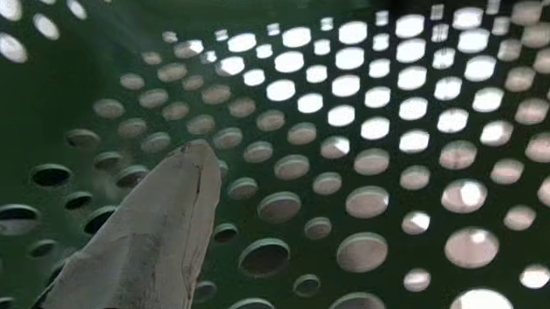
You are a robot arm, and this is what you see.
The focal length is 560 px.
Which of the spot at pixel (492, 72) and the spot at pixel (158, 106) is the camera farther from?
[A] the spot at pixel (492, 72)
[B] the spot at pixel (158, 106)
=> [B] the spot at pixel (158, 106)
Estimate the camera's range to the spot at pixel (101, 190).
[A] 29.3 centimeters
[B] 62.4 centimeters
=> [A] 29.3 centimeters
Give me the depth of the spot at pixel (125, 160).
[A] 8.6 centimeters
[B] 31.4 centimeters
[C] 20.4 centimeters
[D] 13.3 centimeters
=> [B] 31.4 centimeters
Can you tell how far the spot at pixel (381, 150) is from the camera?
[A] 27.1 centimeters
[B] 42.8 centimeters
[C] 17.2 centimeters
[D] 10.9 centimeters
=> [A] 27.1 centimeters
